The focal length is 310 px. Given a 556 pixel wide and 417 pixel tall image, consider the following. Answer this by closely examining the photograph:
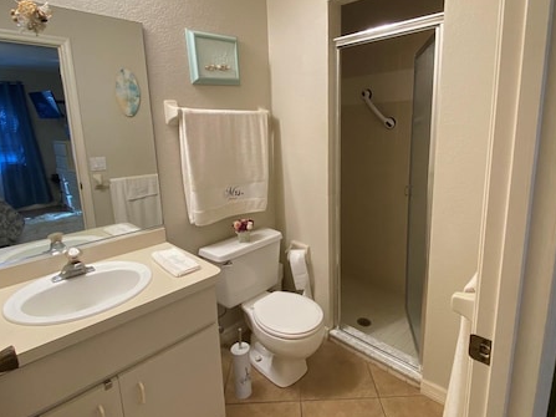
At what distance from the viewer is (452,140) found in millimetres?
1299

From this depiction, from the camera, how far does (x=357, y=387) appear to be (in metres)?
1.73

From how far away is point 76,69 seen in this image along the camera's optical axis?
4.34 feet

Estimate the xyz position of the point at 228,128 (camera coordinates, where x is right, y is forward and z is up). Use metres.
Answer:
(-0.27, 1.74, 0.46)

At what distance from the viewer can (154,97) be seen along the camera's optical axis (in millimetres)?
1542

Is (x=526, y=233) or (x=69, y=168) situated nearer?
(x=526, y=233)

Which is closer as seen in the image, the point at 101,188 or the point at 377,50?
the point at 101,188

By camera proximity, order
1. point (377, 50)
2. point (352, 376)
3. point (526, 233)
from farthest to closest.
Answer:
1. point (377, 50)
2. point (352, 376)
3. point (526, 233)

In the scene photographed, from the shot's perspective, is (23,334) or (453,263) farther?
(453,263)

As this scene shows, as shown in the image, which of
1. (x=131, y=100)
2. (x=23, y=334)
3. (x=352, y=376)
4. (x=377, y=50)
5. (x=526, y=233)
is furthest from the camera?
(x=377, y=50)

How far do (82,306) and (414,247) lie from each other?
5.81 ft

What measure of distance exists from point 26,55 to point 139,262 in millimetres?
928

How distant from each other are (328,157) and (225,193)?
63cm

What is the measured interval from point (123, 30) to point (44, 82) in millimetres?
404

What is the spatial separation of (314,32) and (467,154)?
3.39ft

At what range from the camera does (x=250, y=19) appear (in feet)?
5.87

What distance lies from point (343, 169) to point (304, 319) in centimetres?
140

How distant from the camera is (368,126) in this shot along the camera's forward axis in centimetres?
238

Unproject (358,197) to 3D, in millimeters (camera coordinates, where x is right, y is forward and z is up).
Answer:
(694, 2609, 107)

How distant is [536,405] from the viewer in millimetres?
590

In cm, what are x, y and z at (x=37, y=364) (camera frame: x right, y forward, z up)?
(-67, 96, -43)

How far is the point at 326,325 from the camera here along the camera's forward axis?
2119 mm

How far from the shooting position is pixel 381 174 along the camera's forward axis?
2.41 metres
